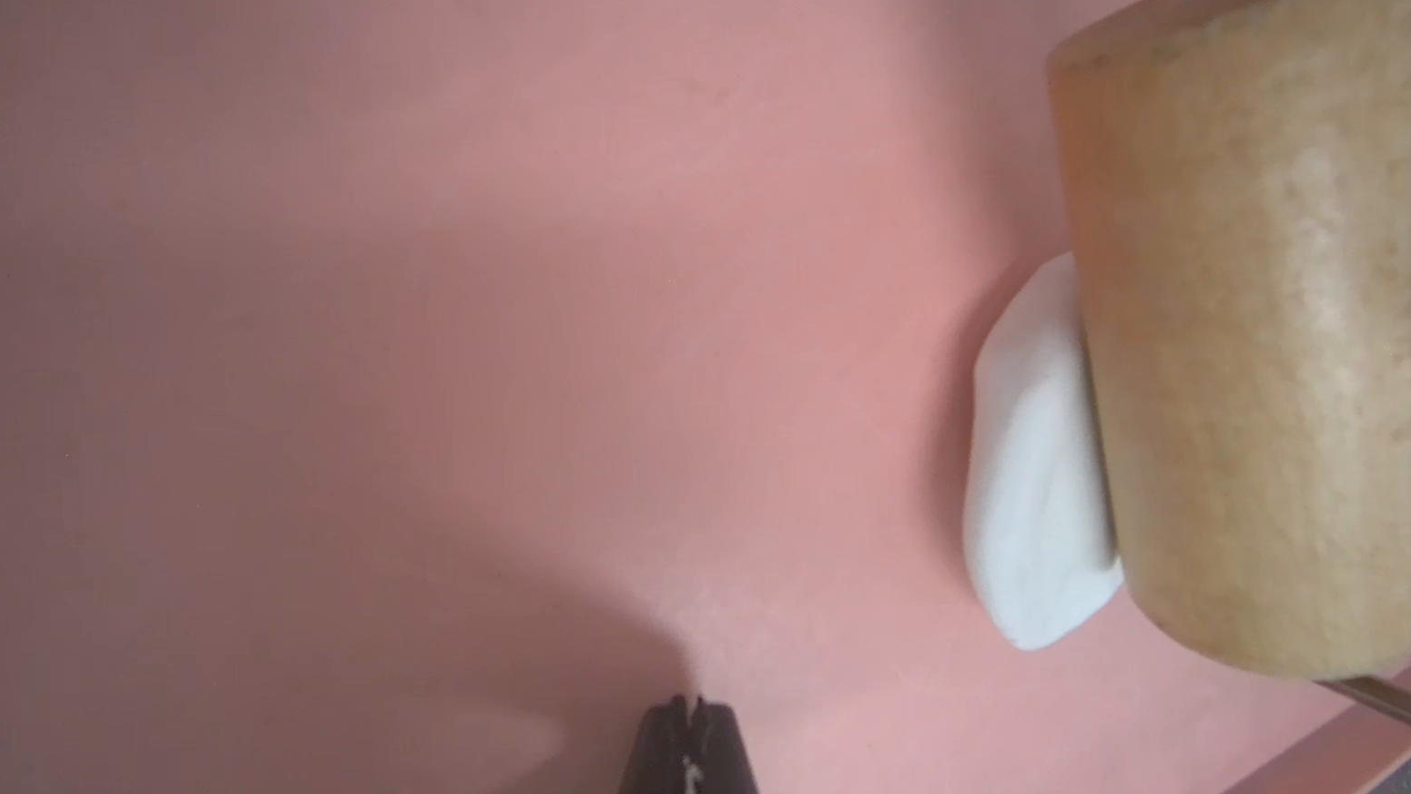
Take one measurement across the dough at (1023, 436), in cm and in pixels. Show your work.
True size ≈ 5.8 cm
Endpoints: (1004, 311), (1056, 640)
Apparent size = √((1056 - 1004)² + (640 - 311)²) = 333 px
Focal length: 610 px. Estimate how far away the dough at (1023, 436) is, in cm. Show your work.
Depth = focal length · true size / apparent size = 610 · 5.8 / 333 = 10.6 cm
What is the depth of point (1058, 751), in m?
0.14
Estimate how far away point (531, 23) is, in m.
0.08
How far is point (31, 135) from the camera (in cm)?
6.2
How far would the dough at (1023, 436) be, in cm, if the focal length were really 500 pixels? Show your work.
Depth = focal length · true size / apparent size = 500 · 5.8 / 333 = 8.7 cm
